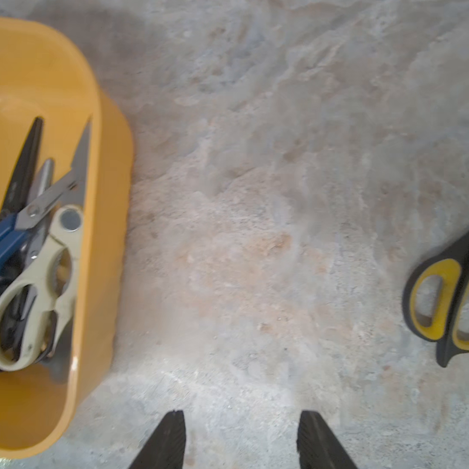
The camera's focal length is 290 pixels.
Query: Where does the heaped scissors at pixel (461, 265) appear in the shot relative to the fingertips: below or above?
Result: In the shot, the heaped scissors at pixel (461, 265) is above the fingertips.
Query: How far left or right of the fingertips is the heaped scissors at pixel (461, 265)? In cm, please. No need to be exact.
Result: The side offset from the fingertips to the heaped scissors at pixel (461, 265) works out to 15 centimeters right.
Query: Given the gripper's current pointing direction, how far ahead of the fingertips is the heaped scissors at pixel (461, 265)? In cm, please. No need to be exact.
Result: Counting only the direction the gripper points, the heaped scissors at pixel (461, 265) is ahead of the jaw tips by 11 centimeters.
